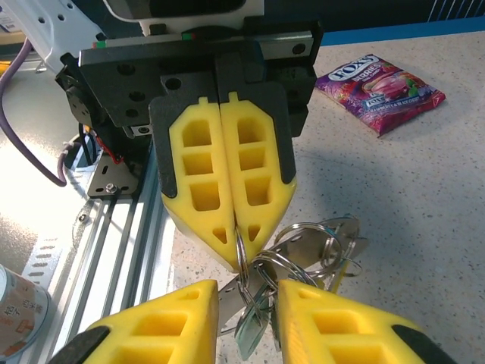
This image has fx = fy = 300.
Sideways move to line up with the hanging silvery keys located at [255, 323], please.
Answer: 0.3 centimetres right
Robot self-check: advance 3.2 centimetres in gripper direction; still short of the hanging silvery keys located at [255, 323]?
Answer: no
